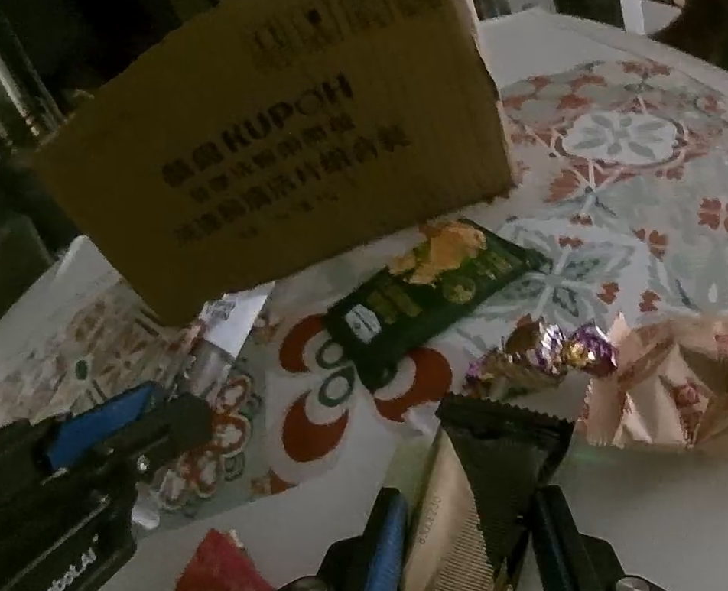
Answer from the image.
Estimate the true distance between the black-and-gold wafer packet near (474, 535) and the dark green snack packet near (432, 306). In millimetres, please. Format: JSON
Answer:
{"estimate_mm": 103}
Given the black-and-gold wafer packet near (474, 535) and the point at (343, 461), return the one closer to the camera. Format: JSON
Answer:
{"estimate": "black-and-gold wafer packet near (474, 535)"}
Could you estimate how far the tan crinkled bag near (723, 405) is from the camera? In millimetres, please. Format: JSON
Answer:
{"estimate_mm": 89}
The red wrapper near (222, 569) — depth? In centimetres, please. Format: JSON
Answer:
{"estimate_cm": 13.4}
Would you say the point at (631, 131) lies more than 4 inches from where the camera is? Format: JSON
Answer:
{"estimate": true}
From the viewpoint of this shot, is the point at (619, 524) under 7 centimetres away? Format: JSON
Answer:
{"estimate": false}
